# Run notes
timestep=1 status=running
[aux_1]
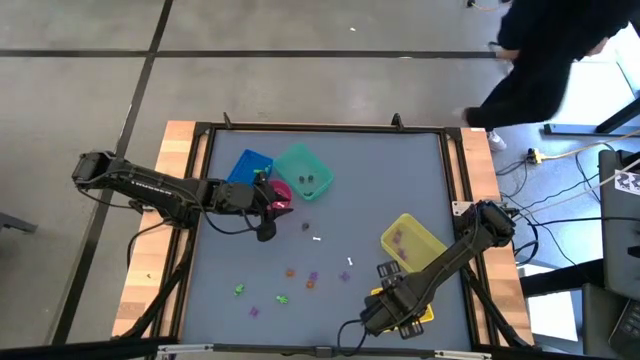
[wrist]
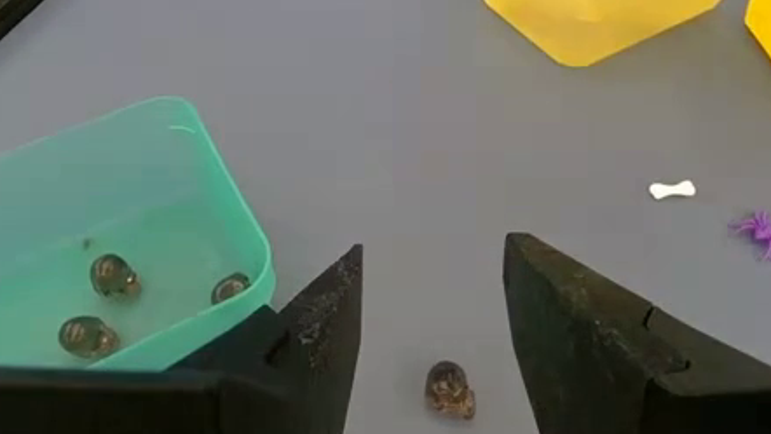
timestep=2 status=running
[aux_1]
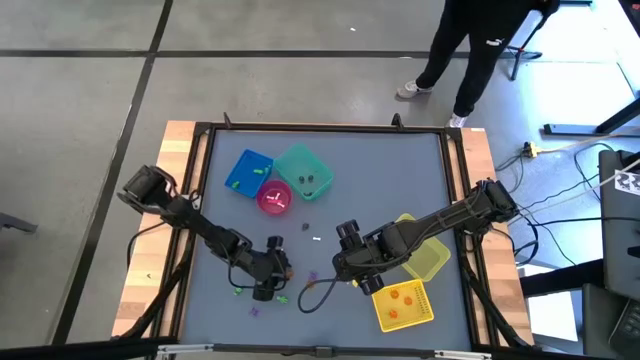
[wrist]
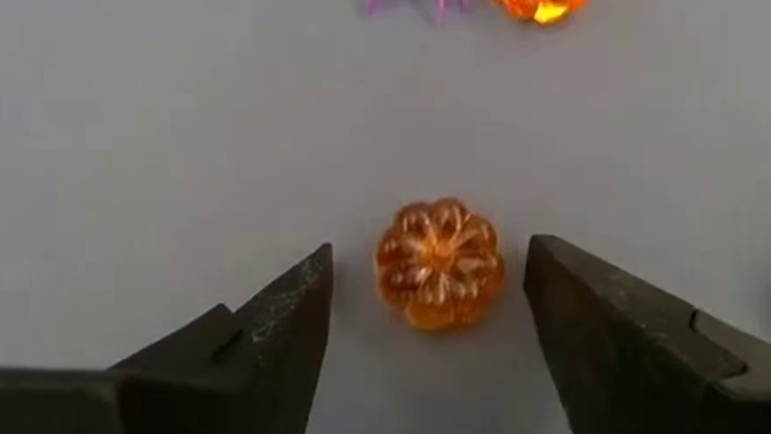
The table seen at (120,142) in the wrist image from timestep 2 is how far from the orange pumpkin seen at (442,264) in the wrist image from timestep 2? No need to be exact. 7 cm.
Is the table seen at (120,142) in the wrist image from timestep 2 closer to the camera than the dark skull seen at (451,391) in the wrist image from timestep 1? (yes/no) Yes.
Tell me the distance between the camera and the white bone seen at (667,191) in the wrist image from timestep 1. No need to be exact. 33 cm.
